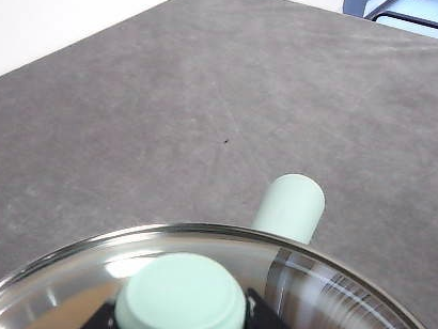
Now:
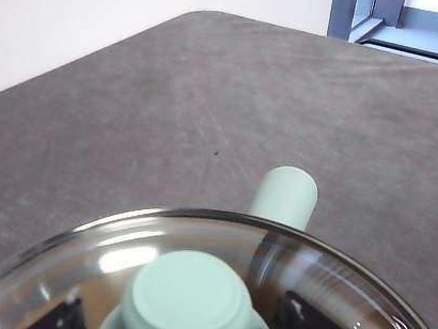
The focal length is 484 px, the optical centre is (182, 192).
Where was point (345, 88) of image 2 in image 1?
[361, 70]
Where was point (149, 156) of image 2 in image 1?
[157, 144]
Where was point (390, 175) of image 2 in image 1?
[405, 166]
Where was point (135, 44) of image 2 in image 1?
[144, 22]
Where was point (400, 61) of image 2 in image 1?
[418, 41]
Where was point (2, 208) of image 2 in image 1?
[10, 199]
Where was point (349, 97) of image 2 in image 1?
[365, 81]
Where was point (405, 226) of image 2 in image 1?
[419, 222]
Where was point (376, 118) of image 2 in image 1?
[392, 103]
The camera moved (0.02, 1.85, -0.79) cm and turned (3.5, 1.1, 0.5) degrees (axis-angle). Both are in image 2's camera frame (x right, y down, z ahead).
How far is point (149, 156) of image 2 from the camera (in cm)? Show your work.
Same point in image 1: (157, 144)
Lens distortion: small
Corrected for the turn = (157, 144) rotated by (-3.5, -1.1, -0.5) degrees = (148, 174)
Parallax in y = 174 - 156 = 18 px
Pixels from centre = 174 - 192 = -18 px
Depth = (focal length * move down - pixels from centre * move ahead) / parallax = (484 * 1.85 - (-18) * (-0.79)) / 18 = (895.4 - 14.22) / 18 = 881.18 / 18 = 49.0 cm
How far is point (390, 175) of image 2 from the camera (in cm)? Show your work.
Same point in image 1: (405, 166)
Lens distortion: small
Corrected for the turn = (405, 166) rotated by (-3.5, -1.1, -0.5) degrees = (393, 194)
Parallax in y = 194 - 175 = 19 px
Pixels from centre = 194 - 192 = 2 px
Depth = (focal length * move down - pixels from centre * move ahead) / parallax = (484 * 1.85 - 2 * (-0.79)) / 19 = (895.4 - (-1.58)) / 19 = 896.98 / 19 = 47.2 cm
